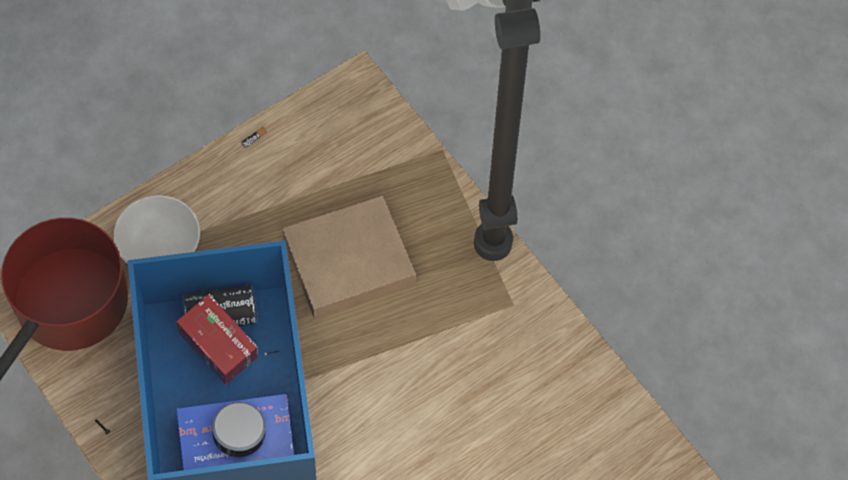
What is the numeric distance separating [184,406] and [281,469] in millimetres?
265

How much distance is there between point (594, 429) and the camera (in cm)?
294.3

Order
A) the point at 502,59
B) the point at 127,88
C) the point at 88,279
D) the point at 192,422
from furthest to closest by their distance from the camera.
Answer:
the point at 127,88 → the point at 88,279 → the point at 192,422 → the point at 502,59

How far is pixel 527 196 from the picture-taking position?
3838 mm

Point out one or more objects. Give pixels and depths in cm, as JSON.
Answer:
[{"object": "can", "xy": [239, 429], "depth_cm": 279.0}, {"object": "box", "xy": [349, 257], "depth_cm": 301.3}]

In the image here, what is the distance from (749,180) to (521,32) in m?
1.495

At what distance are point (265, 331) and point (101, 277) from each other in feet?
0.996

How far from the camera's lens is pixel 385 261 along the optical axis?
3.013 meters

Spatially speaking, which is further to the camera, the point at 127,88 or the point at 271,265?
the point at 127,88

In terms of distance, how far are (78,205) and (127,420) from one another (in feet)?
3.216

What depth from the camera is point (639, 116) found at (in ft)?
12.913

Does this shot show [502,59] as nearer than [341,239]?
Yes

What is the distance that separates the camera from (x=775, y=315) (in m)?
3.735

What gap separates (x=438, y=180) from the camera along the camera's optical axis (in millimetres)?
3137

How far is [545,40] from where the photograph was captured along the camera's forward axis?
13.171 ft

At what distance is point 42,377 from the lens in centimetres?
294.8

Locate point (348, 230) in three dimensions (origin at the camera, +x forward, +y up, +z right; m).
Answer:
(3.036, 0.017, -0.131)

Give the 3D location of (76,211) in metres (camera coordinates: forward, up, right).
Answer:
(3.782, 0.062, -0.753)
